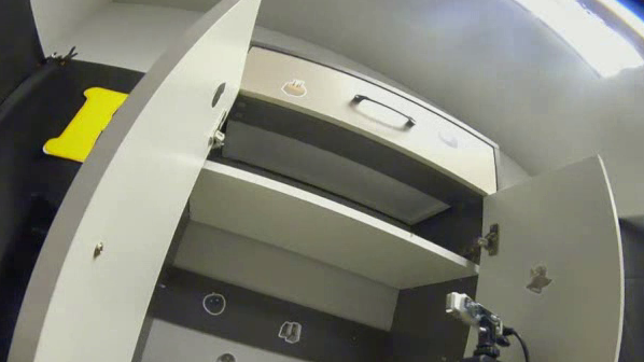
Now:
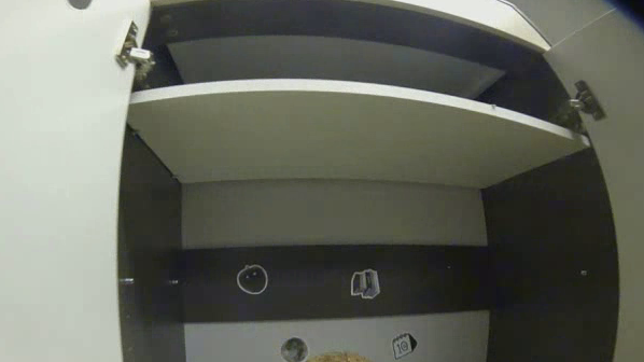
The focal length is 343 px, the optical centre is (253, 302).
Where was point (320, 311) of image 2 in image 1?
[253, 341]
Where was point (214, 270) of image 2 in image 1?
[190, 288]
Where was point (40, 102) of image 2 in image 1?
[180, 173]
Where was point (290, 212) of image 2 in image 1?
[258, 267]
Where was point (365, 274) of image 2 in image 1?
[293, 325]
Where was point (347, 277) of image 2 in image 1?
[279, 323]
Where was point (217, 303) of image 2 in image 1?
[183, 311]
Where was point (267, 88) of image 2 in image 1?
[282, 193]
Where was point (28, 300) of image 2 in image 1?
[139, 267]
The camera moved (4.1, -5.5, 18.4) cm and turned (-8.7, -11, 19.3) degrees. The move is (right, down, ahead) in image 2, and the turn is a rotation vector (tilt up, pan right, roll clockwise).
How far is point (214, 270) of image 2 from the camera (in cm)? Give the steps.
Match in image 1: (190, 288)
Lens distortion: small
Without the rotation = (190, 288) rotated by (8.7, 11, -19.3) degrees = (245, 247)
Disparity in x = 245 - 214 = 31 px
Pixels from centre = 245 - 253 = -8 px
Depth = (focal length * move right - pixels from centre * move ahead) / disparity = (343 * 4.1 - (-8) * 18.4) / 31 = (1406.3 - (-147.2)) / 31 = 1553.5 / 31 = 50.1 cm
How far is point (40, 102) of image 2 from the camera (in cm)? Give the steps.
Match in image 1: (180, 173)
Lens distortion: too large to triangulate
Estimated depth ≈ 12.0 cm
